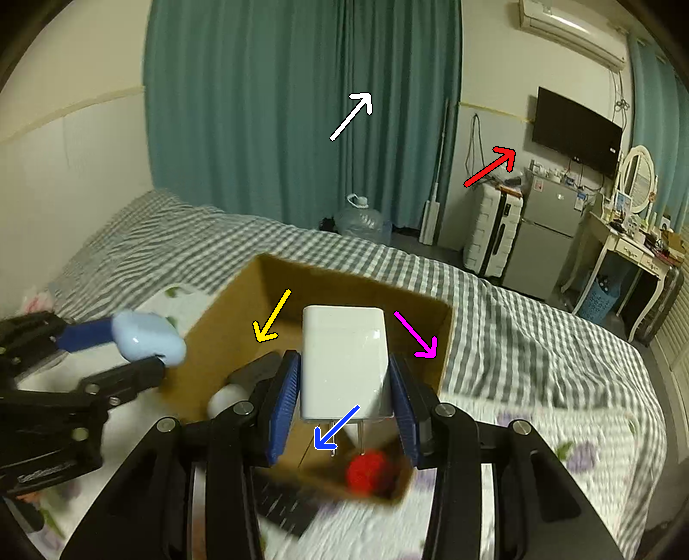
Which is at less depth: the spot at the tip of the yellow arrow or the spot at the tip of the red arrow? spot at the tip of the yellow arrow
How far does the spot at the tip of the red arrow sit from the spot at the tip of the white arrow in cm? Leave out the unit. 118.7
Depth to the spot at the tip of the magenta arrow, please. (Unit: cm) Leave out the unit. 25.0
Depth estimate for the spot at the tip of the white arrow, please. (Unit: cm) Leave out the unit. 170.6
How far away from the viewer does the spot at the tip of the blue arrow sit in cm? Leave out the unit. 24.4
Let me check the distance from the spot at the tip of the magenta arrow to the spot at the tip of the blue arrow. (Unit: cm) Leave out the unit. 15.3
